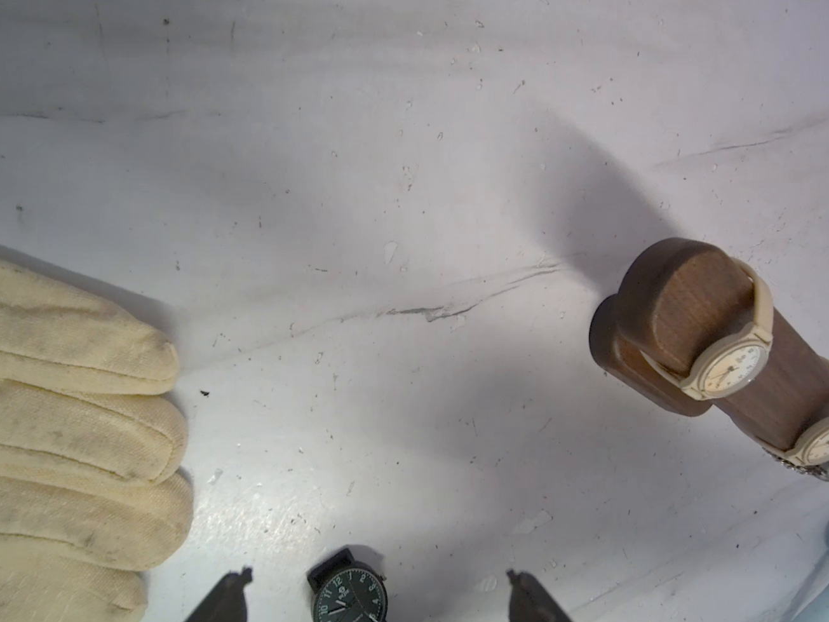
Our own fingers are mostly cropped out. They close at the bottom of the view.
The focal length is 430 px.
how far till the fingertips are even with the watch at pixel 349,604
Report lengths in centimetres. 8.3 centimetres
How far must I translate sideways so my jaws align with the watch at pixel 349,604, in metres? Left 0.018 metres
